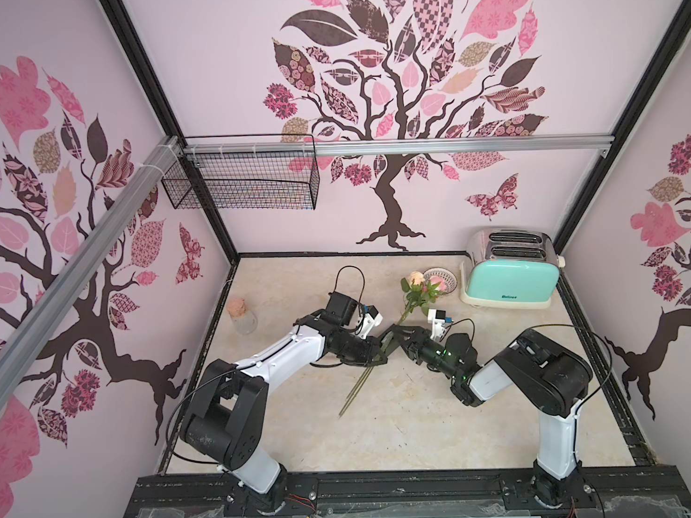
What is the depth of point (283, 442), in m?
0.831
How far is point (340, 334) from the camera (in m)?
0.698
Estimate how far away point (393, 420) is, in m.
0.861
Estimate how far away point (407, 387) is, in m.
0.917
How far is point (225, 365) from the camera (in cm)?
48.1
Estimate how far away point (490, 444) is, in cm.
82.7
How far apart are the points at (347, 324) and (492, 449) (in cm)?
47.0
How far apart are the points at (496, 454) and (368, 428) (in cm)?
31.5
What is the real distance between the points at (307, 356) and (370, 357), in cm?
19.7
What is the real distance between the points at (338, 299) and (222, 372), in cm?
30.9
